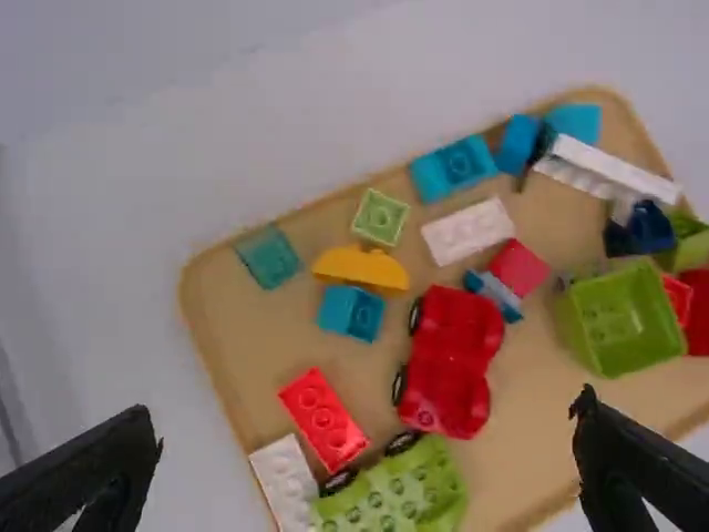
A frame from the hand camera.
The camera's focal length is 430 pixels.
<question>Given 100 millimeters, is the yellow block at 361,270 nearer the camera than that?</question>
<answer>No</answer>
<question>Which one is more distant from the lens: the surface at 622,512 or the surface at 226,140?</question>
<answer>surface at 226,140</answer>
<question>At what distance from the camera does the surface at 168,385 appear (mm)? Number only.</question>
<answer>297</answer>
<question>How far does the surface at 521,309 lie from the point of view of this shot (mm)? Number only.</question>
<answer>323</answer>
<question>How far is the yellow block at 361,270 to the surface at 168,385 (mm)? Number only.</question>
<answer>155</answer>
